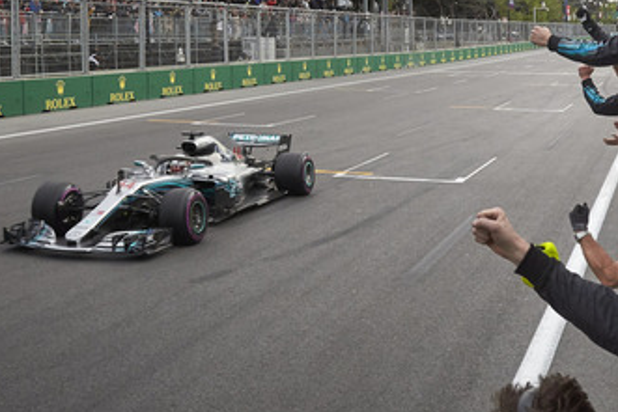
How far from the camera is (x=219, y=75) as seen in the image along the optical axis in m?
26.7

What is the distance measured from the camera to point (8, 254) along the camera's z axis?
754 cm

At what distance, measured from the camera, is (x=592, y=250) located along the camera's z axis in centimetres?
388

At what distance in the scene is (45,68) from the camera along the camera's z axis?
780 inches

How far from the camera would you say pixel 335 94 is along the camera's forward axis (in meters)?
24.8

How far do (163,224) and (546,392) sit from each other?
5.30 metres

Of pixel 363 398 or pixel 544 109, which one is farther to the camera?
pixel 544 109

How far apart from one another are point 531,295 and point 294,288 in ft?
5.28

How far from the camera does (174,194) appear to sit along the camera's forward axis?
767 centimetres

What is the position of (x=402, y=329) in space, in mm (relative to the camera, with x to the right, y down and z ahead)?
(559, 722, 5598)

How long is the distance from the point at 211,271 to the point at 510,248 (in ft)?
15.0

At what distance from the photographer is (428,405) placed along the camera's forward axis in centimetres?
450

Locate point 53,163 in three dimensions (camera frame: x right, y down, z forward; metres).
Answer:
(-3.34, -0.58, 12.33)

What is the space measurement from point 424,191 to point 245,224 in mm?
2515

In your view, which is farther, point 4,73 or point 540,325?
point 4,73

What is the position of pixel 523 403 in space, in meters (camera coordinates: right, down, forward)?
(0.64, 0.58, 2.81)

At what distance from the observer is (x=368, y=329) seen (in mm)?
5599

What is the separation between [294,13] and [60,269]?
25.5 meters

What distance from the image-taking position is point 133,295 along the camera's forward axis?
6.39m

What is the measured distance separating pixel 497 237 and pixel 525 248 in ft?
0.38

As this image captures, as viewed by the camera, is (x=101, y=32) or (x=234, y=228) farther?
(x=101, y=32)

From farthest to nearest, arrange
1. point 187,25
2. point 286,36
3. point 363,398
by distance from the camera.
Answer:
point 286,36
point 187,25
point 363,398

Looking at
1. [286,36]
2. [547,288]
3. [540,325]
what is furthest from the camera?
[286,36]
